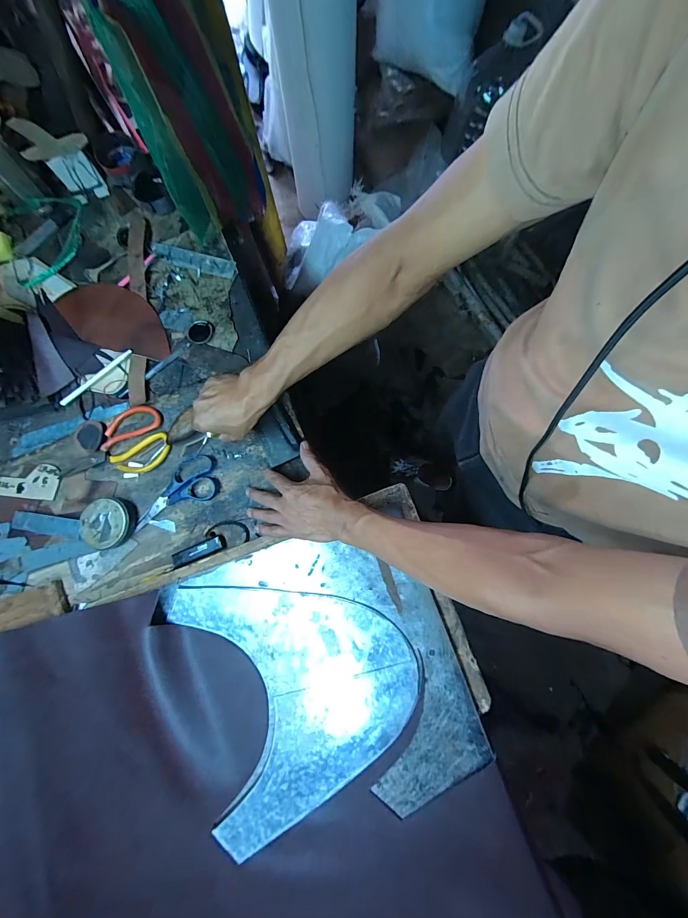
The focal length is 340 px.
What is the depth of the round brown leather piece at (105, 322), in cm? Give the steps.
Edge pixels: (54, 305), (166, 331)
True size parallel to the image plane ≈ 20.1 cm
Apparent size = √((166 - 54)² + (331 - 305)²) = 115 px
Depth = focal length · true size / apparent size = 340 · 20.1 / 115 = 59.4 cm
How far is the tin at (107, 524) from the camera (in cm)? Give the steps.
Edge pixels: (79, 523), (135, 523)
True size parallel to the image plane ≈ 8.7 cm
Apparent size = 135 - 79 = 56 px
Depth = focal length · true size / apparent size = 340 · 8.7 / 56 = 52.8 cm
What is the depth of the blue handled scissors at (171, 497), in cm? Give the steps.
Edge pixels: (135, 526), (219, 489)
True size parallel to the image plane ≈ 14.1 cm
Apparent size = √((219 - 135)² + (526 - 489)²) = 92 px
Depth = focal length · true size / apparent size = 340 · 14.1 / 92 = 52.1 cm
